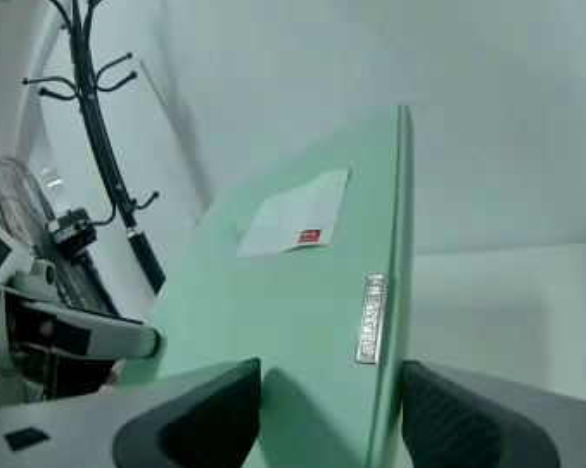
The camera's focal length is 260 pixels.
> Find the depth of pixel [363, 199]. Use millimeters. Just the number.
119
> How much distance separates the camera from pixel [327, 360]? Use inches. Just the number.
3.6
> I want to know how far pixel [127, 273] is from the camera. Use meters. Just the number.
1.353
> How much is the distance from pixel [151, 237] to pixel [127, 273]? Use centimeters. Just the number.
51.4
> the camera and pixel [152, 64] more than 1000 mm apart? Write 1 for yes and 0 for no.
0
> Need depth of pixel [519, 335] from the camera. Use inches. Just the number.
9.1
